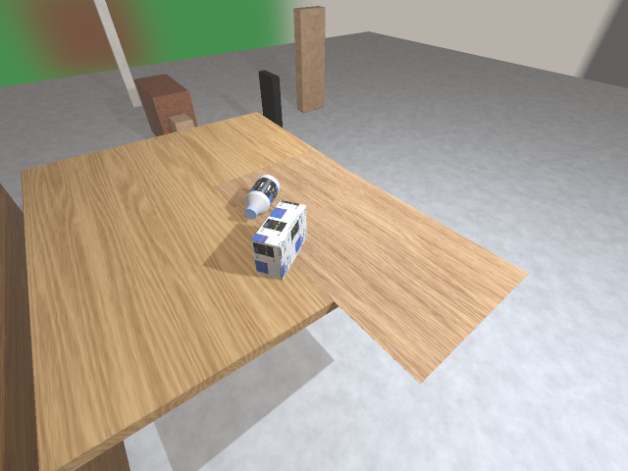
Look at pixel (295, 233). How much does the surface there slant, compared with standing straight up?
1°
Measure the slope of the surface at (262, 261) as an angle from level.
90°
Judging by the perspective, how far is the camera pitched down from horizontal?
41°
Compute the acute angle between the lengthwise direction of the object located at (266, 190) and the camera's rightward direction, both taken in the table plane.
77°
